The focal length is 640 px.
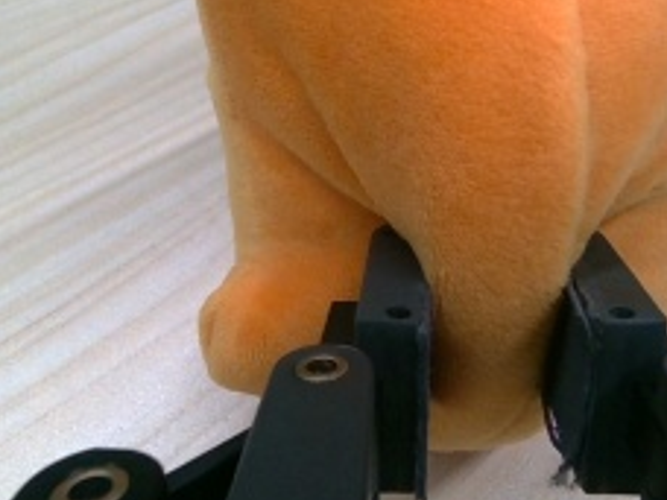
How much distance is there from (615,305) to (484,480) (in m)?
0.08

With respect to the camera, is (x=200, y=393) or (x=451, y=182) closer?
(x=451, y=182)

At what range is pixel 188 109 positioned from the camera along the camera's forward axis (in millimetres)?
209

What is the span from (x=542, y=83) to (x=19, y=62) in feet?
0.66

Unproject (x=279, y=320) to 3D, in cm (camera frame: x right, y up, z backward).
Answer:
(-0.8, -1.1, -10.1)

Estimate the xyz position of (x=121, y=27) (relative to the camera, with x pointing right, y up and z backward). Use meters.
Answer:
(-0.073, 0.078, -0.234)

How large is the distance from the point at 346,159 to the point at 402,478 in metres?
0.04

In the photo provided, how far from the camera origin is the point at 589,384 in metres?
0.07

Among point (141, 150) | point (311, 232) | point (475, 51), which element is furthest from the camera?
point (141, 150)

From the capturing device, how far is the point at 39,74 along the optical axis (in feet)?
0.71

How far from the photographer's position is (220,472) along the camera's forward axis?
2.75 inches

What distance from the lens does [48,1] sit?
0.792 feet

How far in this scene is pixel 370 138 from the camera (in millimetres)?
77

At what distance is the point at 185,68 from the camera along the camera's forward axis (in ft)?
0.73

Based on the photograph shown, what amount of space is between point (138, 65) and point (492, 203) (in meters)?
0.18

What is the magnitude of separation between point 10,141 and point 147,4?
78mm

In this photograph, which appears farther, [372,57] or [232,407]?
[232,407]

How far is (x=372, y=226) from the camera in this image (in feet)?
0.31

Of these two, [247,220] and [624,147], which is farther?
[247,220]

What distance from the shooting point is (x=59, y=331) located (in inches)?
6.32

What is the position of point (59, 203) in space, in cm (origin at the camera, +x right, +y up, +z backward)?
(-7.3, 1.3, -18.5)

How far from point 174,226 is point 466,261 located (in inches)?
4.67

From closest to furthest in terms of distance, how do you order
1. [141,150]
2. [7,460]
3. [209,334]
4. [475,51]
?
[475,51], [209,334], [7,460], [141,150]
